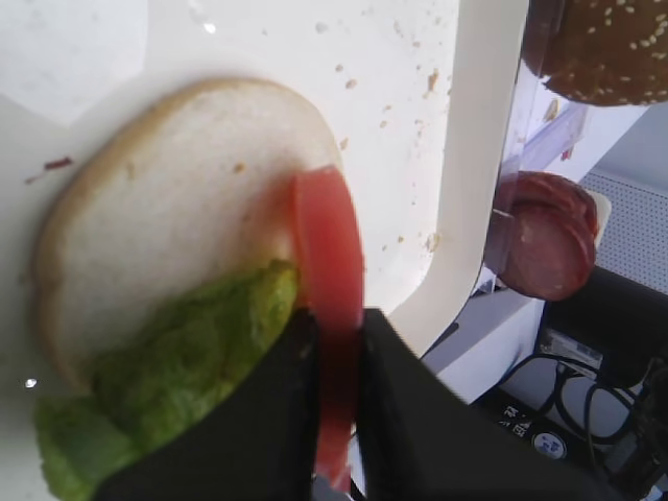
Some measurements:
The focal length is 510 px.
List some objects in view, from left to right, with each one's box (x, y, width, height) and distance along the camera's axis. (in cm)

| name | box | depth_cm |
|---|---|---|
| white tray | [0, 0, 527, 501] | 19.9 |
| bread bun half | [35, 79, 306, 310] | 11.8 |
| green lettuce leaf | [35, 261, 262, 240] | 13.0 |
| red meat slice | [500, 204, 95, 97] | 25.1 |
| red meat slice | [514, 172, 84, 65] | 25.3 |
| sesame burger bun | [523, 0, 145, 106] | 19.6 |

